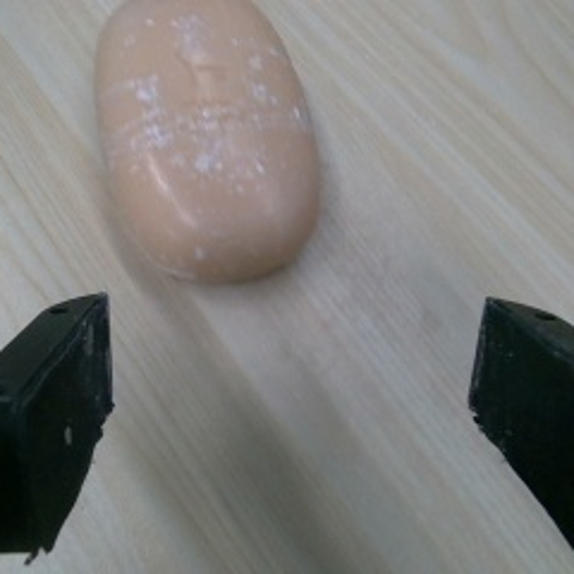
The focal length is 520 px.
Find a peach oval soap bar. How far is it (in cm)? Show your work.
Pixel: (206, 132)
Endpoints: (101, 142), (314, 142)
Size in the image = 314 - 101 = 213 px
True size ≈ 5.7 cm
Distance = focal length × true size / size in the image = 520 × 5.7 / 213 = 13.9 cm
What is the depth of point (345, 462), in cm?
14.2
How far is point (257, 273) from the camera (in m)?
0.140
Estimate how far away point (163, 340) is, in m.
0.147
